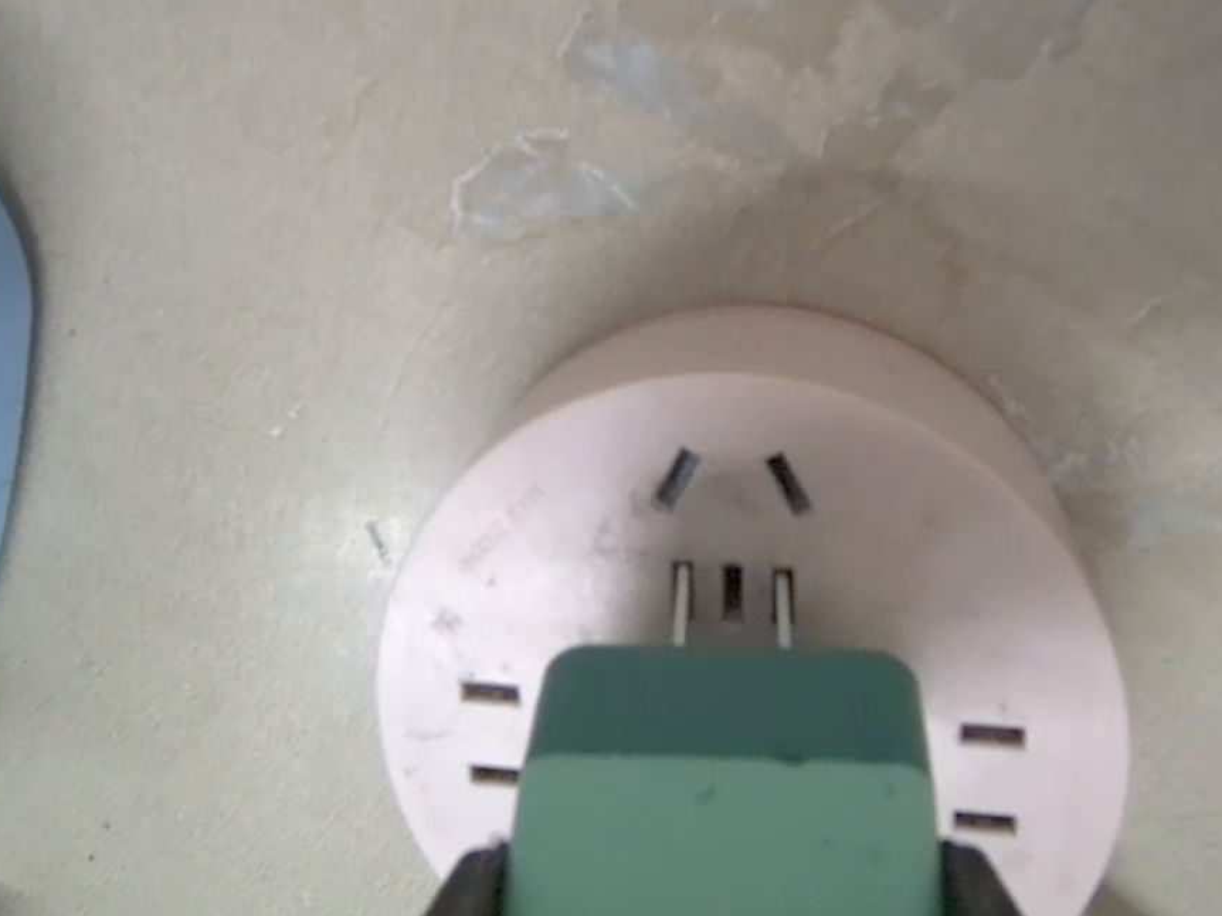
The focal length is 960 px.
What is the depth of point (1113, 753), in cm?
12.9
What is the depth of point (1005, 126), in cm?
12.7
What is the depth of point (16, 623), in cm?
17.6
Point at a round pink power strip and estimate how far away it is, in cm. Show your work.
Position in the image: (753, 441)
Endpoints: (403, 565), (1114, 650)
Size in pixels = √((1114 - 403)² + (650 - 565)²) = 716 px
Physical size ≈ 9.5 cm
Depth = focal length × physical size / size in pixels = 960 × 9.5 / 716 = 12.7 cm
